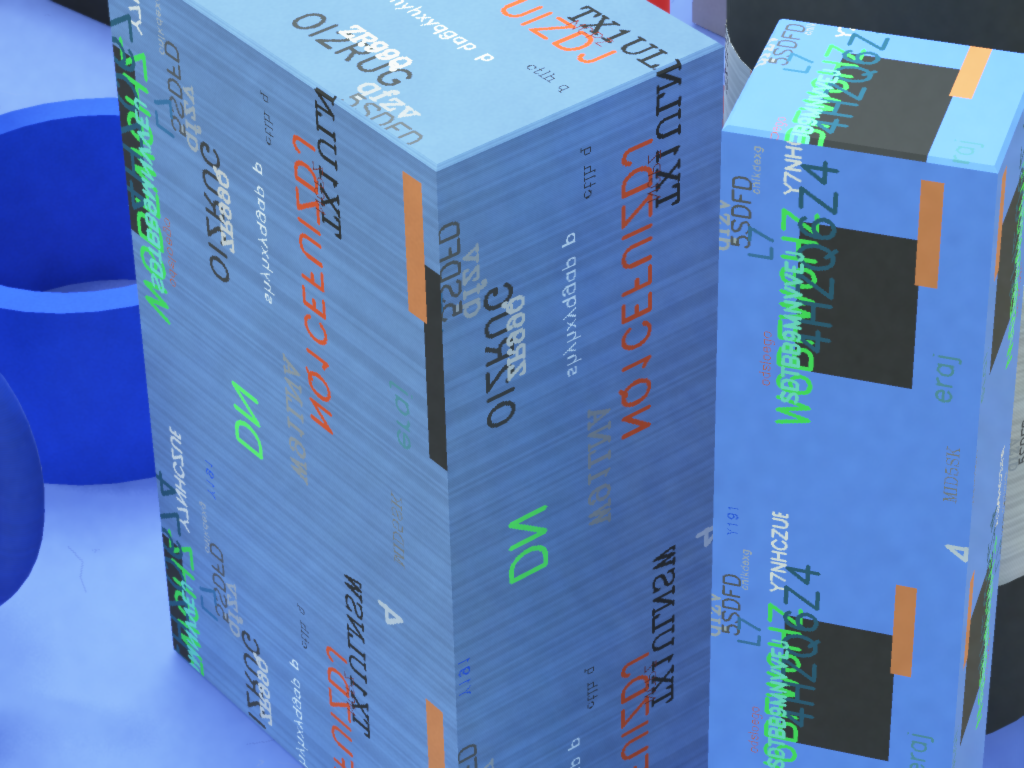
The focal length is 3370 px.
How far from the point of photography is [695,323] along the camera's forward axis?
62.2 cm

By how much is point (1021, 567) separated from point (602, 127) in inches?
6.01

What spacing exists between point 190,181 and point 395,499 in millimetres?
73

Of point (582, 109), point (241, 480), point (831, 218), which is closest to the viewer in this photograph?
point (831, 218)

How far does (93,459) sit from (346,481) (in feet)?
0.507

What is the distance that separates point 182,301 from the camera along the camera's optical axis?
65.6 cm

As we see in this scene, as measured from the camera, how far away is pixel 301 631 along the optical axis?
67.1cm

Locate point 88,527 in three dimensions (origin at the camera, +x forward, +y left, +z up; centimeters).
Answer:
(76.2, 9.6, -3.2)

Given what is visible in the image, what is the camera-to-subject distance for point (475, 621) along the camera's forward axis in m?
0.621

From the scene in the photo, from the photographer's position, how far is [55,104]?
2.685 ft

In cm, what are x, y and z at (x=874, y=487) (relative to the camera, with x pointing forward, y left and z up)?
(56.8, -6.1, -1.7)

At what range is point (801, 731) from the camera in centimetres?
60.4

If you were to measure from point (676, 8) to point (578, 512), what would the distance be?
34.8cm

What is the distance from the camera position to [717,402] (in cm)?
56.8

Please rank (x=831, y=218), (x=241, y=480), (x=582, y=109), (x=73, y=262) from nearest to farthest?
(x=831, y=218) → (x=582, y=109) → (x=241, y=480) → (x=73, y=262)

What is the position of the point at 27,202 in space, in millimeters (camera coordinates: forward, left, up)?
(822, 118, 44)

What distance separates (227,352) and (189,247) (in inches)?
0.85

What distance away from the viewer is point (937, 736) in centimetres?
59.5

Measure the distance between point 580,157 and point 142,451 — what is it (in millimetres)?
220

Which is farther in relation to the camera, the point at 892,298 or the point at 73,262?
the point at 73,262

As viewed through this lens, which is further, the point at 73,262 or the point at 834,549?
the point at 73,262

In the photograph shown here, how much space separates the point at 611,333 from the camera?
23.94 inches

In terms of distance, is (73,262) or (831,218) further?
(73,262)
